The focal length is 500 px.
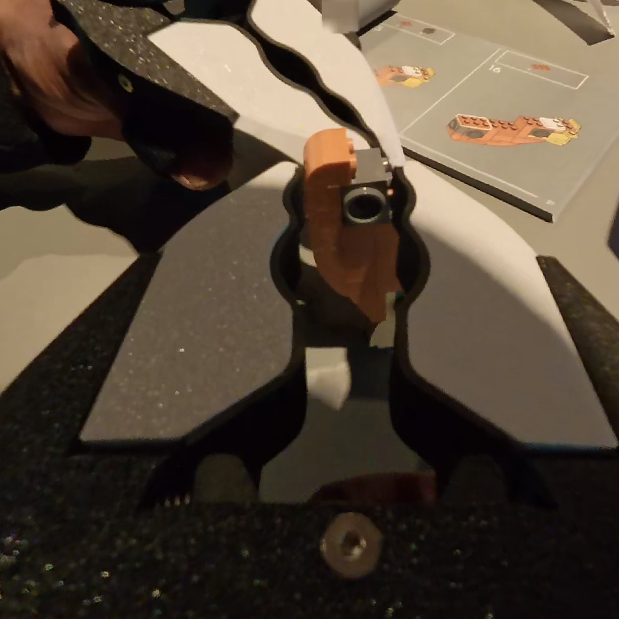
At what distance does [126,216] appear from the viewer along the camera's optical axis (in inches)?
9.96

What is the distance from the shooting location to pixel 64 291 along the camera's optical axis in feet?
0.76

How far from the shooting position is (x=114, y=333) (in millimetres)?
82

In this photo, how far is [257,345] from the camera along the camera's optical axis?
79 millimetres

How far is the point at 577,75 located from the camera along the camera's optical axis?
0.27 metres

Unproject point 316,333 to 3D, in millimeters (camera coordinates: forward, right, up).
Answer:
(205, 4, -7)

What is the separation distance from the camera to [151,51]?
144mm

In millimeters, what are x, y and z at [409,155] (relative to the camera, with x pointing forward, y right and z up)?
(254, 55, 85)

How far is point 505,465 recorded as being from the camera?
0.219ft

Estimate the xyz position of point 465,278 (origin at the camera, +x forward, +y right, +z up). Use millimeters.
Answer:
(88, 28, 6)

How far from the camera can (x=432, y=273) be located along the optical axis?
0.09 meters

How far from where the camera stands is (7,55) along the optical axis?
19.9 cm
